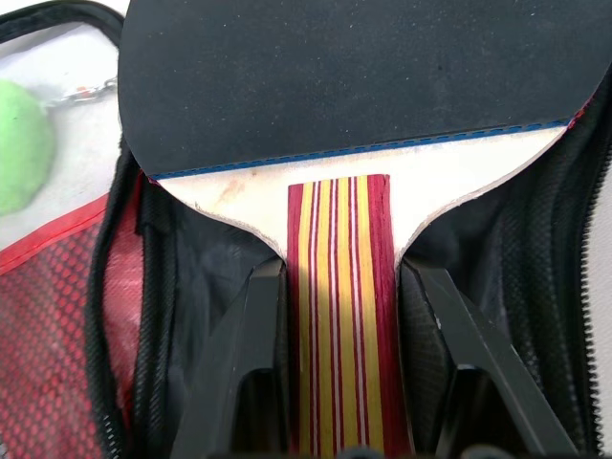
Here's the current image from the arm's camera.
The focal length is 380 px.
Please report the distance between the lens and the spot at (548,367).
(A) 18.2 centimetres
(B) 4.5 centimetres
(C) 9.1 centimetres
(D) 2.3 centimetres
C
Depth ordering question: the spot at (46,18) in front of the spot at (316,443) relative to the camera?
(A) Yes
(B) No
B
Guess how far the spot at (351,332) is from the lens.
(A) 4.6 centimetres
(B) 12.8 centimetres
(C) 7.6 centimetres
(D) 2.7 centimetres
C
